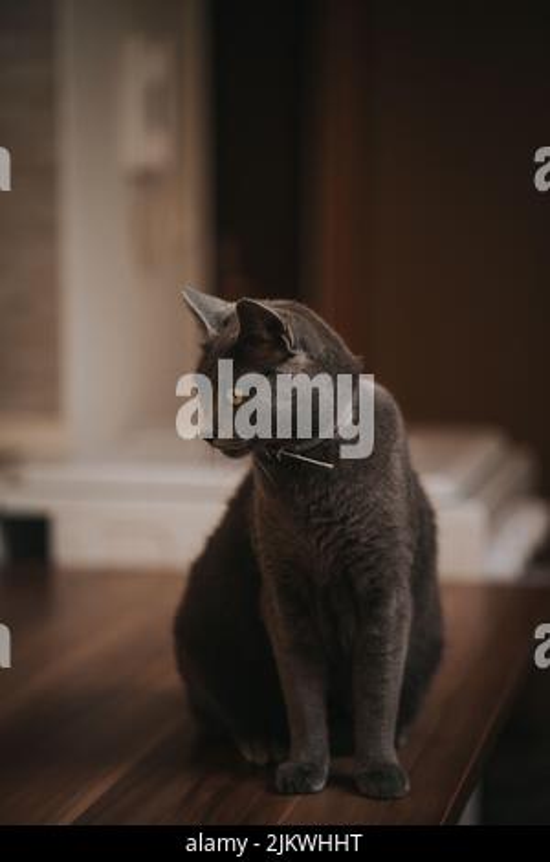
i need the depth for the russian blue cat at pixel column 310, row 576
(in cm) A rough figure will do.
148 centimeters
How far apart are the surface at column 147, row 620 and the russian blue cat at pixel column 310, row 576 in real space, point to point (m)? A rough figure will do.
0.51 meters
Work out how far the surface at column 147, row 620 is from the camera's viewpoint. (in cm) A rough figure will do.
196 centimeters
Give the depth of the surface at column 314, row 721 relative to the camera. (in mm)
1494 millimeters
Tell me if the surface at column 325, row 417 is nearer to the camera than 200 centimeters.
yes
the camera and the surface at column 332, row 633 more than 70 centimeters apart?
yes
